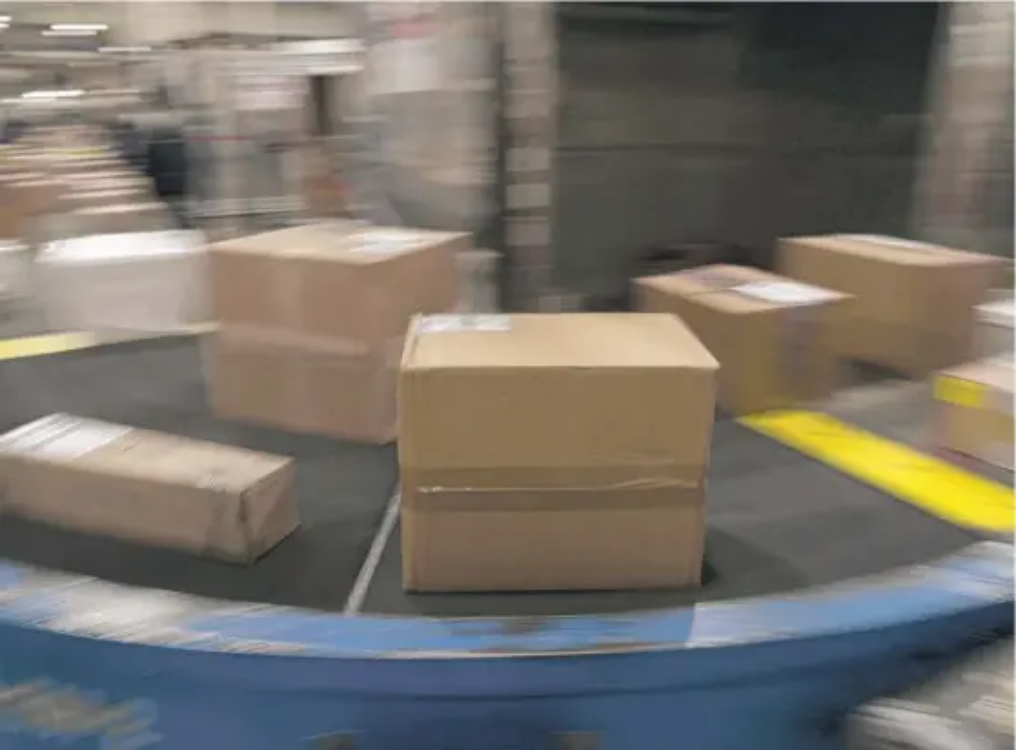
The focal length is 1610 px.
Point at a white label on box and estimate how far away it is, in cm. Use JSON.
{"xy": [785, 292], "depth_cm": 244.8}
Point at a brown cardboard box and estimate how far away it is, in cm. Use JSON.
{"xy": [552, 452], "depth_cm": 182.3}
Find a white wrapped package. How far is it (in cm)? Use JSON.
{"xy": [124, 283], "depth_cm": 310.3}
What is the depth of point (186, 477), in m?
1.97
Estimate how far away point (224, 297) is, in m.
2.33
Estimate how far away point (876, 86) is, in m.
2.81
